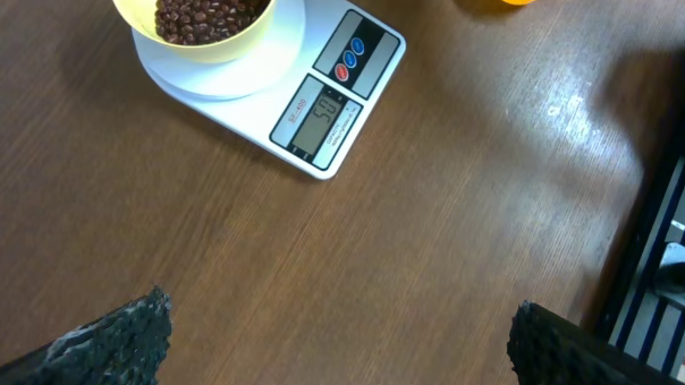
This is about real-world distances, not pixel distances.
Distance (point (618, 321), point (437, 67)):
268 millimeters.
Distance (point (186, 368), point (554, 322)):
292 millimeters.
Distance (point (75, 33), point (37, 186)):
143 millimeters.
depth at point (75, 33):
335 millimeters.
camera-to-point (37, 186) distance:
310 millimeters.
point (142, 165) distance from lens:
317 millimeters.
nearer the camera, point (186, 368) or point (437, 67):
Point (186, 368).
